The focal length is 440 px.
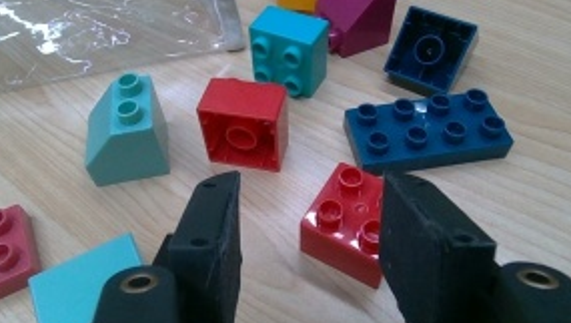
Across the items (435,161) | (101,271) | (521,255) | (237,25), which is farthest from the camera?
(237,25)

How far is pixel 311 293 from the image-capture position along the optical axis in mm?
151

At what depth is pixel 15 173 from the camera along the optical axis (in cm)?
18.7

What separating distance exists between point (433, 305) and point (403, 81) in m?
0.151

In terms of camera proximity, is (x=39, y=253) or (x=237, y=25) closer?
(x=39, y=253)

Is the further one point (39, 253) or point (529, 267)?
point (39, 253)

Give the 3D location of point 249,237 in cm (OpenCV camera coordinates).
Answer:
(-1.4, 2.9, 16.5)

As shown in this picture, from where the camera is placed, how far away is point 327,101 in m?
0.210

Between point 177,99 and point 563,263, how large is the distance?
0.579 ft

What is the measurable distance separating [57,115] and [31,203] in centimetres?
5.2

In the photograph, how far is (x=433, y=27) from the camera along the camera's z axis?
20.6 cm

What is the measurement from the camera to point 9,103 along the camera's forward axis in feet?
0.706

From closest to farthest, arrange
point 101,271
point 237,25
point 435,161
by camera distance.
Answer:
1. point 101,271
2. point 435,161
3. point 237,25

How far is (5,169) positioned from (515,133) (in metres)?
0.227

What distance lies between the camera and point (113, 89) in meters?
0.176

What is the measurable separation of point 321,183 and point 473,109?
7.4 centimetres

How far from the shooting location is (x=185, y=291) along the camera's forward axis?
0.233 ft

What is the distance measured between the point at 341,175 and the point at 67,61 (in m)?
0.170

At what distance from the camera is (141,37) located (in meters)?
0.246

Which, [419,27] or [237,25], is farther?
[237,25]

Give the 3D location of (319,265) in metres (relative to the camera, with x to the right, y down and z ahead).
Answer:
(0.012, 0.038, 0.158)

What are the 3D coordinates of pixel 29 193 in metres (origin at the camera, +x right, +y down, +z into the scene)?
(-0.108, 0.014, 0.180)

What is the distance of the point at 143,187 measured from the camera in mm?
181
